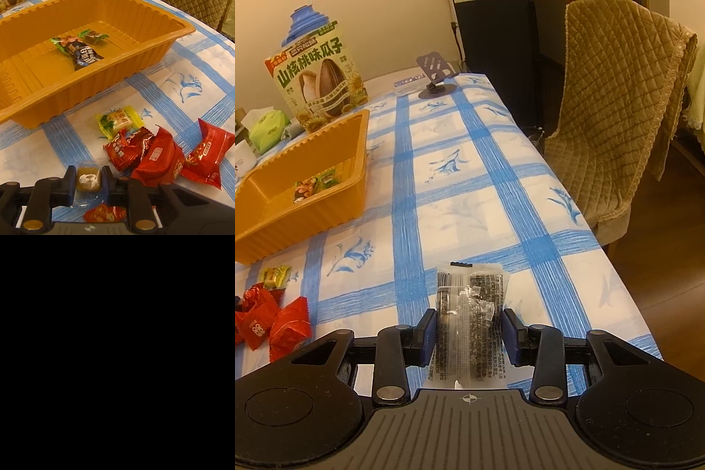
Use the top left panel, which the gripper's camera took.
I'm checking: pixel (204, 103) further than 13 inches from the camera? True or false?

False

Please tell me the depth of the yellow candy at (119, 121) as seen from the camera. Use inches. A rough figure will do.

Approximately 8 inches

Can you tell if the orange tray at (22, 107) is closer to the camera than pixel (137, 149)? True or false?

True

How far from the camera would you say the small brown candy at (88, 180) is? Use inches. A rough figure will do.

Approximately 5 inches

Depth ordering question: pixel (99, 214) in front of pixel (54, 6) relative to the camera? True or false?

True

